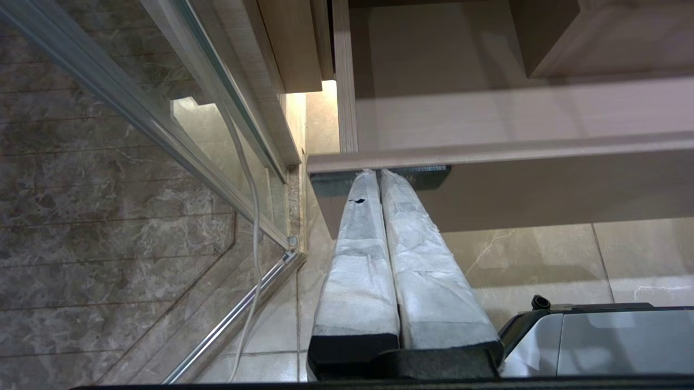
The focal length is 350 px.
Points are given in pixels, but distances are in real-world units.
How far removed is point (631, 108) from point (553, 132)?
115mm

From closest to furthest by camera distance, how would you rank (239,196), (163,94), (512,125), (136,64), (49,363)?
(136,64), (163,94), (239,196), (512,125), (49,363)

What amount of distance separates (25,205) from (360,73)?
0.737 metres

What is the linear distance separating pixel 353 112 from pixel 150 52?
17.7cm

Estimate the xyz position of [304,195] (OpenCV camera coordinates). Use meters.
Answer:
(-0.088, -0.014, 0.710)

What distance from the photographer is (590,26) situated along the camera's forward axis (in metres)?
0.398

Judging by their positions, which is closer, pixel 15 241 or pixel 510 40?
pixel 510 40

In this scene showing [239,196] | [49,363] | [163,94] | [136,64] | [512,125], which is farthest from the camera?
[49,363]

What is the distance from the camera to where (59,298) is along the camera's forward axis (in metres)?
0.647

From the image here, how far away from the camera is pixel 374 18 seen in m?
0.525

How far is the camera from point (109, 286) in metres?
0.649

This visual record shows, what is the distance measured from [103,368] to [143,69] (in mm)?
618

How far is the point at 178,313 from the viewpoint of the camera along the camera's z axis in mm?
631

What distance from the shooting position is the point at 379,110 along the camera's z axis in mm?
483

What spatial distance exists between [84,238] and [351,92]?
2.115 feet

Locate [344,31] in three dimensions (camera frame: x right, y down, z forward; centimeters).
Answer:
(-0.4, -18.2, 36.9)

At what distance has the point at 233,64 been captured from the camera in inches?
15.16

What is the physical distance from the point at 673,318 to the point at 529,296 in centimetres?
24.9

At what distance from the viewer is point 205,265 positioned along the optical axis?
661mm

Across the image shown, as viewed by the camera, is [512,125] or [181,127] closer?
[181,127]

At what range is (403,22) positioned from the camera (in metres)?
0.522

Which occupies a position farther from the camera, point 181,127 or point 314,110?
point 314,110

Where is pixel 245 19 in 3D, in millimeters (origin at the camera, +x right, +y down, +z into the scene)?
(-103, -185, 350)
